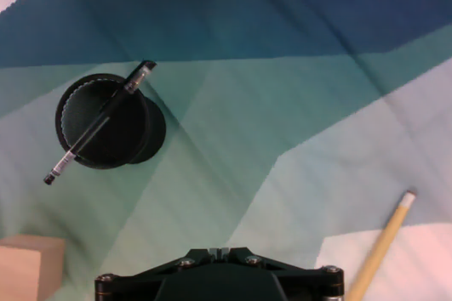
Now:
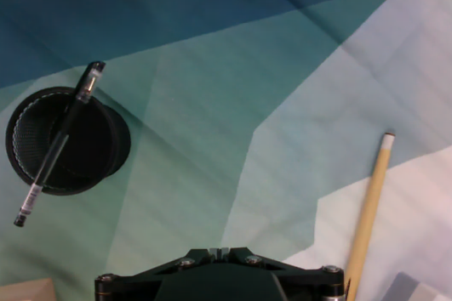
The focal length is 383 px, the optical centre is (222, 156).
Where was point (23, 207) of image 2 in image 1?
[54, 169]
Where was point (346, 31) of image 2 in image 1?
[390, 86]
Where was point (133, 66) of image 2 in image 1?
[184, 72]
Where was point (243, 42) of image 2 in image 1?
[289, 73]
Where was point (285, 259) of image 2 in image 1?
hidden
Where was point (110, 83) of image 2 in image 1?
[160, 82]
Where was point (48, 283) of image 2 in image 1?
[60, 243]
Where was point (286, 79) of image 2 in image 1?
[321, 116]
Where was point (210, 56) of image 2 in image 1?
[255, 79]
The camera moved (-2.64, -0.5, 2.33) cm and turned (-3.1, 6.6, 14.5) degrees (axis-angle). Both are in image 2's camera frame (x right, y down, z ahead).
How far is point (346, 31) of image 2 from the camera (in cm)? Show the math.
Match in image 1: (390, 86)
Lens distortion: small
Corrected for the turn = (390, 86) rotated by (3.1, -6.6, -14.5) degrees = (318, 34)
Shift in x = 318 - 346 = -28 px
Pixels from centre = 318 - 222 = 96 px
Depth = (focal length * move right - pixels from centre * move ahead) / shift = (383 * (-2.64) - 96 * 2.33) / (-28) = (-1011.12 - 223.68) / (-28) = -1234.8 / (-28) = 44.1 cm
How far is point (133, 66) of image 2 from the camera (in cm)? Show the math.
Match in image 1: (184, 72)
Lens distortion: small
Corrected for the turn = (184, 72) rotated by (3.1, -6.6, -14.5) degrees = (115, 66)
Shift in x = 115 - 133 = -18 px
Pixels from centre = 115 - 222 = -107 px
Depth = (focal length * move right - pixels from centre * move ahead) / shift = (383 * (-2.64) - (-107) * 2.33) / (-18) = (-1011.12 - (-249.31)) / (-18) = -761.81 / (-18) = 42.3 cm
